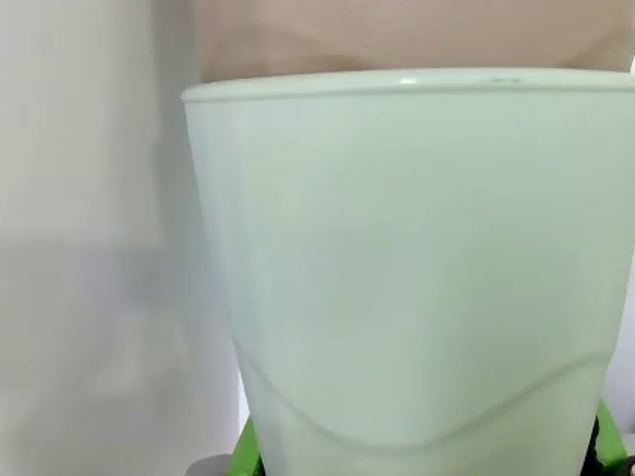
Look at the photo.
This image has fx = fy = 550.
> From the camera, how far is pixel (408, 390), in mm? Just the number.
67
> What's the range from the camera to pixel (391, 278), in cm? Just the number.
6.1
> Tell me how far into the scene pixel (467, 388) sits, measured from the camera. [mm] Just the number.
66
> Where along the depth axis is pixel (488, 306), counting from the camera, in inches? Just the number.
2.4
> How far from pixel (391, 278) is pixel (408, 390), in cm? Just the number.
1.6
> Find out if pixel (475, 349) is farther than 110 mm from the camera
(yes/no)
No.
